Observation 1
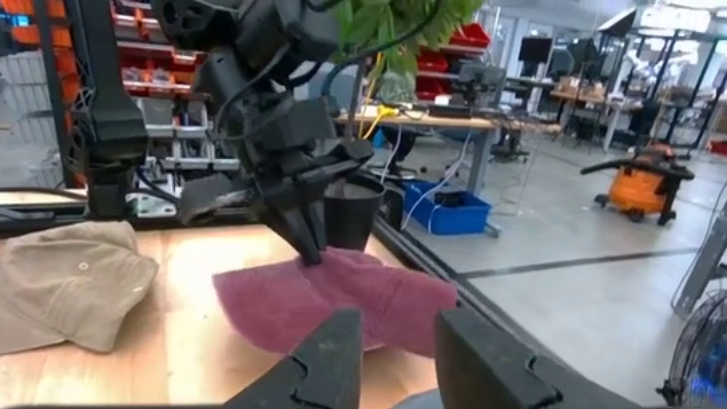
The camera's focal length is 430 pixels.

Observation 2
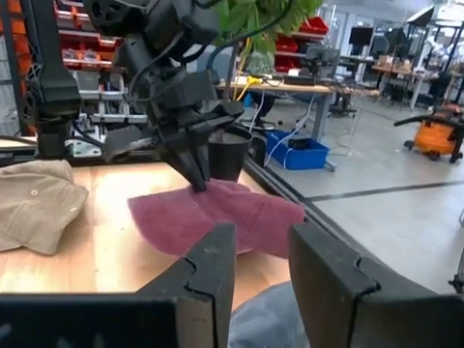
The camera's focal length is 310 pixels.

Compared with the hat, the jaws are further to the right in the image.
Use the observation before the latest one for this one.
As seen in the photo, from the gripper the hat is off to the left.
